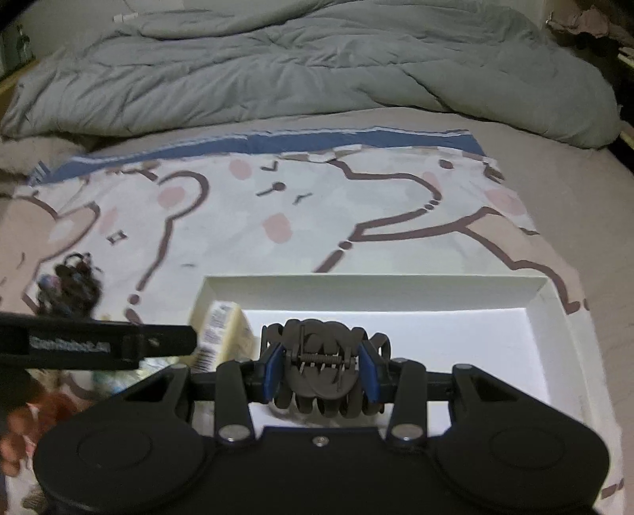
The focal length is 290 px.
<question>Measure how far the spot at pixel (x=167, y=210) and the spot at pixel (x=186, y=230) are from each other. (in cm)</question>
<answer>5.6</answer>
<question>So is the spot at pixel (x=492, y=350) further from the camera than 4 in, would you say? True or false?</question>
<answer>true</answer>
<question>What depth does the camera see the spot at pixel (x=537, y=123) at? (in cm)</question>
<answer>51.2</answer>
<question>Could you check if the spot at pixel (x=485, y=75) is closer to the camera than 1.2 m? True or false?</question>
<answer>true</answer>
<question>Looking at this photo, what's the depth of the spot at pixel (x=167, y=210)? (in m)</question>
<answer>0.342</answer>
